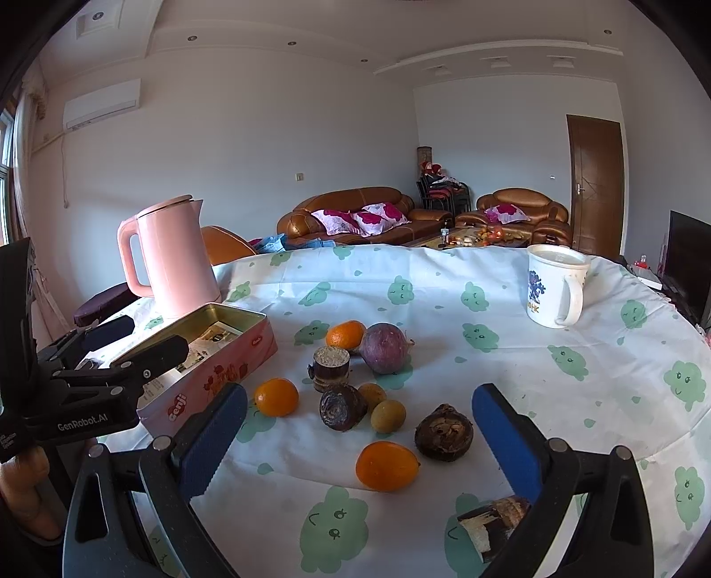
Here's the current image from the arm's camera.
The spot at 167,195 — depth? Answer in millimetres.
1865 millimetres
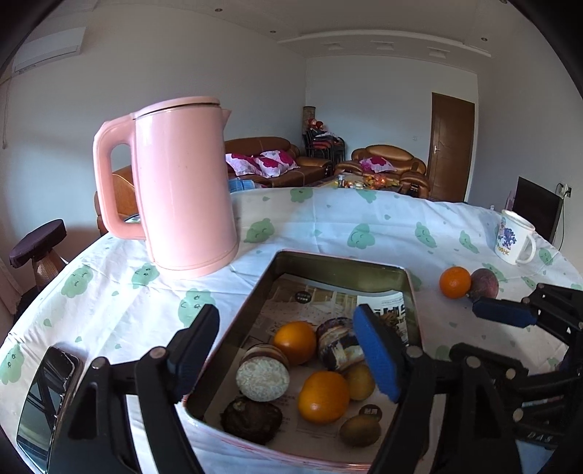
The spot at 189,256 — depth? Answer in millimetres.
270 millimetres
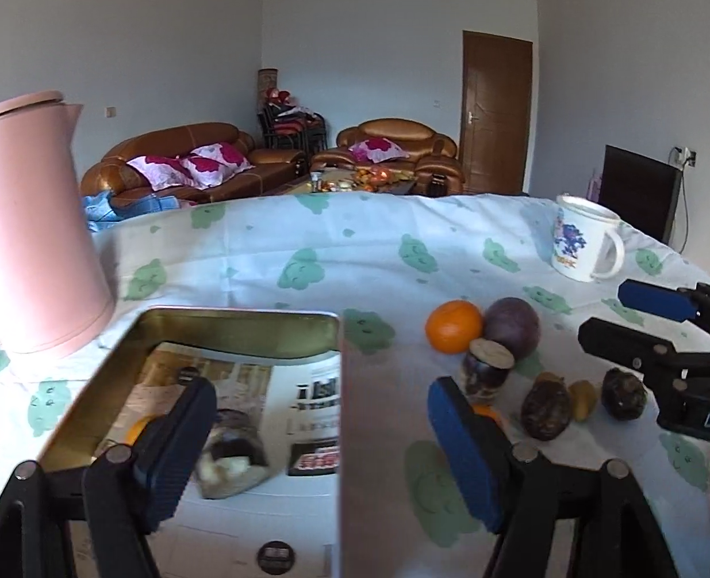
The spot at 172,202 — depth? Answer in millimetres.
1394 millimetres
